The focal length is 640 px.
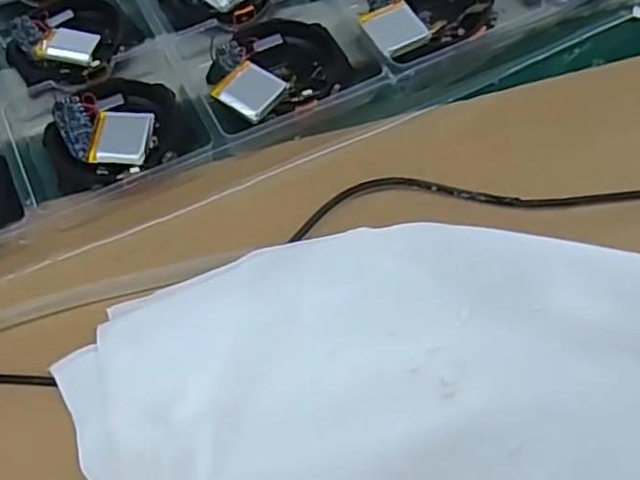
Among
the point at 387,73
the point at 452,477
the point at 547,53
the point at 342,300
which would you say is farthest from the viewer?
the point at 547,53

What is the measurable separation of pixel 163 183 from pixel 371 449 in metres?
0.118

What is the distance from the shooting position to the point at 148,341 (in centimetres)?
19.9

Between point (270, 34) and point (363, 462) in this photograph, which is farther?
point (270, 34)

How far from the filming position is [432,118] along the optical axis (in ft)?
0.813

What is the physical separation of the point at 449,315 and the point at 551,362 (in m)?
0.033

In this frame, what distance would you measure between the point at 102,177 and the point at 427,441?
0.143 meters

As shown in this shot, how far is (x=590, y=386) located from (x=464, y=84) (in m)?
0.125

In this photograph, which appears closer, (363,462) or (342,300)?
(363,462)

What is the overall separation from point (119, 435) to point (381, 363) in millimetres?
83

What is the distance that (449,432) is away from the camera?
195 mm

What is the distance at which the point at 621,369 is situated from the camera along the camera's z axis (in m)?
0.201

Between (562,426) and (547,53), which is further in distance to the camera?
(547,53)

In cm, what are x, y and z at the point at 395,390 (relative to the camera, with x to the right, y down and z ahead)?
(2.3, 4.7, 20.0)

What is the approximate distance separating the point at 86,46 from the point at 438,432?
0.197m

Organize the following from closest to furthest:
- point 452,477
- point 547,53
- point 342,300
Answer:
1. point 452,477
2. point 342,300
3. point 547,53

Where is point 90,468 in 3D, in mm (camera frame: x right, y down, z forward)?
(-68, 68, 183)

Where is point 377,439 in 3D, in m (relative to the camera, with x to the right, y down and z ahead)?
(0.017, 0.060, 0.194)

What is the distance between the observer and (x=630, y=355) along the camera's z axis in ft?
0.664

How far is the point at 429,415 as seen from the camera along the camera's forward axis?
7.77 inches

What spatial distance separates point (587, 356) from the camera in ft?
0.668

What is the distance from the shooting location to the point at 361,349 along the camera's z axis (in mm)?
205

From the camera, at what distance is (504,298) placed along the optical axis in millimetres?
211
